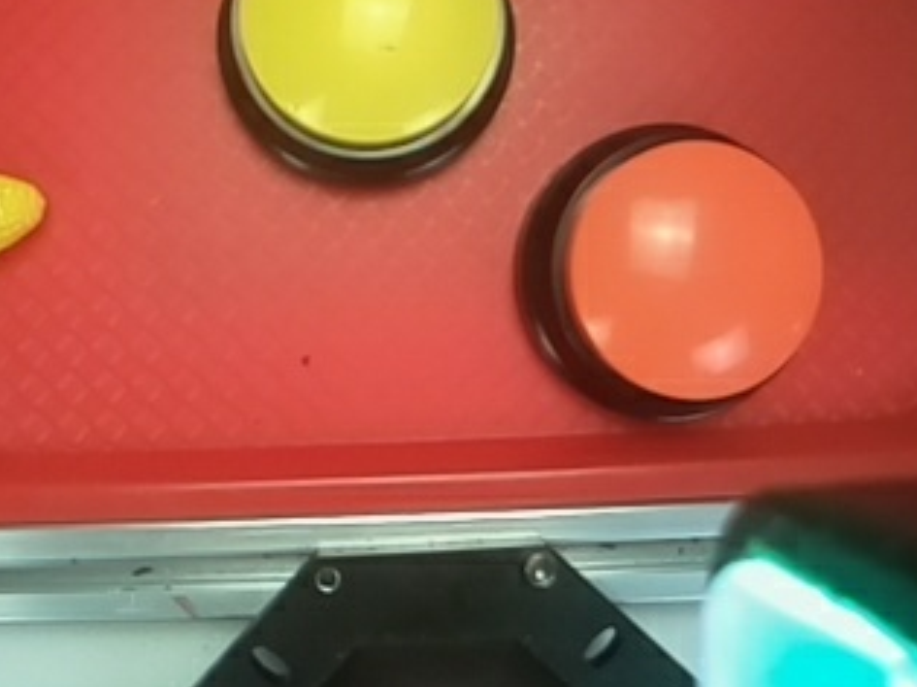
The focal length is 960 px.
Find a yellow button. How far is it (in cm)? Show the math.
Position in the image: (365, 24)
Opposite edges: (222, 34), (510, 34)
Size in pixels = 510 - 222 = 288 px
True size: about 8.0 cm
Depth = focal length * true size / size in pixels = 960 * 8.0 / 288 = 26.7 cm
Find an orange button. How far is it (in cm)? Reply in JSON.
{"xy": [688, 272], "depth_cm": 25.8}
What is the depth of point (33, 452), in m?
0.289
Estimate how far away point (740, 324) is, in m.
0.258
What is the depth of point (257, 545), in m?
0.286
